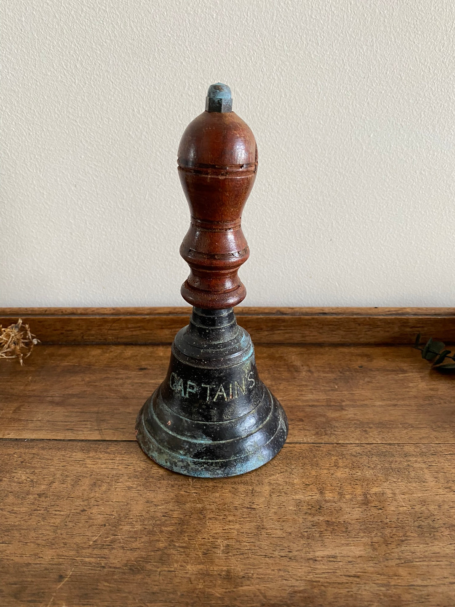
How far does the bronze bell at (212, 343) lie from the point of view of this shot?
~0.373 m

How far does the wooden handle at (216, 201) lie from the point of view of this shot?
~0.335 m

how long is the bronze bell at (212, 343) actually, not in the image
~0.202 m

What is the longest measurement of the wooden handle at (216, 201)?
~0.106 m

